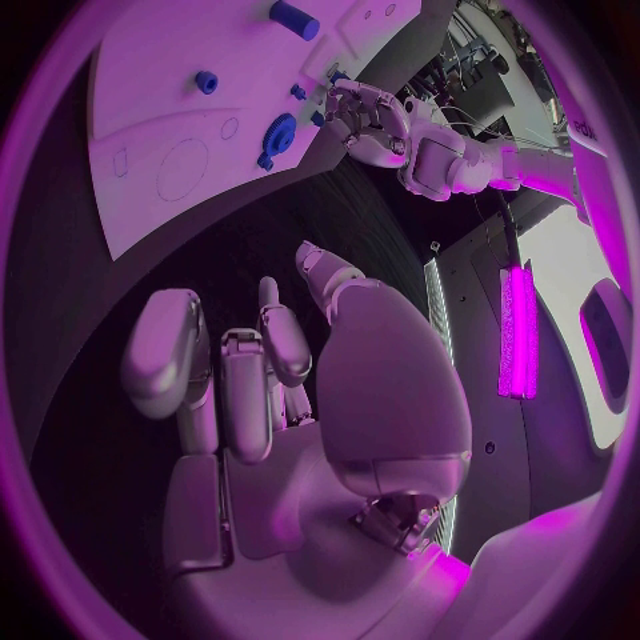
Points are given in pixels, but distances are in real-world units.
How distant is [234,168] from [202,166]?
6.4cm

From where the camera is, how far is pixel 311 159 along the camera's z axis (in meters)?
0.426

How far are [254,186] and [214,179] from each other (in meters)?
0.135

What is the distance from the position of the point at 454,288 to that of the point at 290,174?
222.2cm

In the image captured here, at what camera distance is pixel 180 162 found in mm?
120

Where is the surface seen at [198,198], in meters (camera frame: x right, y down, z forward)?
(-0.154, -0.128, 0.184)

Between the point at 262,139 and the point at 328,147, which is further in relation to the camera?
the point at 328,147

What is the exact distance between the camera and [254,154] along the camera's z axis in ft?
0.703

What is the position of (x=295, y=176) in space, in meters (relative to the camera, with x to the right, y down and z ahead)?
(-0.056, -0.320, 0.439)

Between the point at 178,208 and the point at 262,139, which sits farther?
the point at 262,139

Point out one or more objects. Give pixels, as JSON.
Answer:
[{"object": "board", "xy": [174, 148]}]

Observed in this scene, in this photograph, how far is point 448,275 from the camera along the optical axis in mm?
1959

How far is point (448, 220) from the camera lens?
6.514 feet

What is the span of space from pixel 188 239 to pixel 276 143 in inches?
7.23

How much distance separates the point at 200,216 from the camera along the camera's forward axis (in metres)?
0.230

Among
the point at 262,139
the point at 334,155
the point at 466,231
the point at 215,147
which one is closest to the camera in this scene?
the point at 215,147

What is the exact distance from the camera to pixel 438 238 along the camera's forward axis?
2154 mm

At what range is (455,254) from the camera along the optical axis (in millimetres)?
2022
